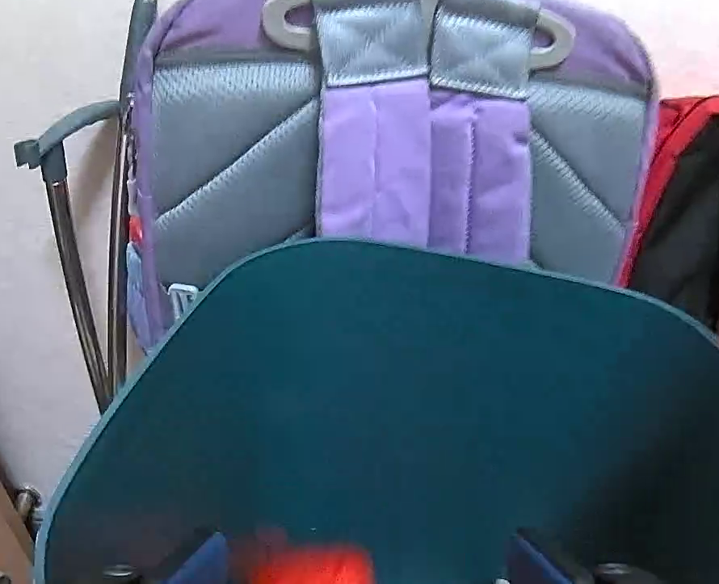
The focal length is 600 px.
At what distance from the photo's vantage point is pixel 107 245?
0.527 meters

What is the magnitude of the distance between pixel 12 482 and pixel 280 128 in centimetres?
73.1

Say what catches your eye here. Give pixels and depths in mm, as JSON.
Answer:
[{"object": "dark teal bin", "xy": [416, 405], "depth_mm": 312}]

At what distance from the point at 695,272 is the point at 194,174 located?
0.412 meters

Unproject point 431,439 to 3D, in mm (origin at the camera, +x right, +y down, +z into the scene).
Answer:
(39, 79, 321)

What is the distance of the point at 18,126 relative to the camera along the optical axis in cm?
49.0

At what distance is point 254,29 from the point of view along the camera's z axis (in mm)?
277

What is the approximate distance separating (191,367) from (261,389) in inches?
2.63

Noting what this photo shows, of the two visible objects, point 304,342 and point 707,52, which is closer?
point 304,342

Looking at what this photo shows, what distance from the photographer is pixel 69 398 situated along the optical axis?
26.12 inches

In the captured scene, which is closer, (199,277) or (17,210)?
(199,277)

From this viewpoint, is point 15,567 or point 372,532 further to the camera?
point 15,567

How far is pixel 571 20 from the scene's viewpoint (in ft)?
0.912

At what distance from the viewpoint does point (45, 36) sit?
0.449m

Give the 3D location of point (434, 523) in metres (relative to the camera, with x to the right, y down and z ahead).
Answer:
(0.046, 0.139, 0.347)

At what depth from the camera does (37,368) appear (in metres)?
0.638

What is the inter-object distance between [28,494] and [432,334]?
0.752m

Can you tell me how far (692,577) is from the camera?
0.198 m
